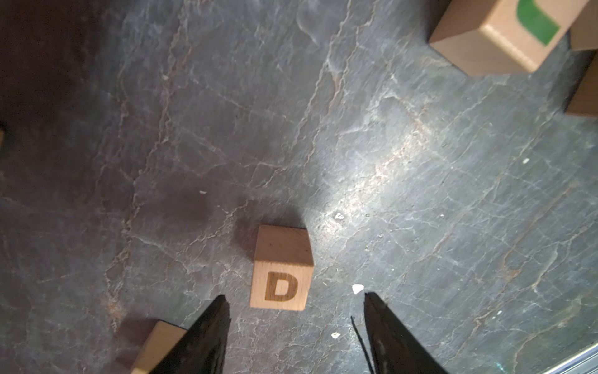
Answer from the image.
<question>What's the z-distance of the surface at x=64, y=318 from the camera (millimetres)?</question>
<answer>143 millimeters</answer>
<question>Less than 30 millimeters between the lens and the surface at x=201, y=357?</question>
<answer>No</answer>
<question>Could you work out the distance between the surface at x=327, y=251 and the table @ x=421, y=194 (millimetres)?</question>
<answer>66 millimeters</answer>
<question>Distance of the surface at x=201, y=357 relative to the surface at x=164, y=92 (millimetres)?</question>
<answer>102 millimeters</answer>
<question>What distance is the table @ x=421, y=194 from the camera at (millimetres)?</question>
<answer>126 millimeters</answer>
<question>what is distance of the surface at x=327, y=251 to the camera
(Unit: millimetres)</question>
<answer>137 millimeters</answer>
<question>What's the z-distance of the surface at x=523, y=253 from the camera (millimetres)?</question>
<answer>150 millimeters</answer>
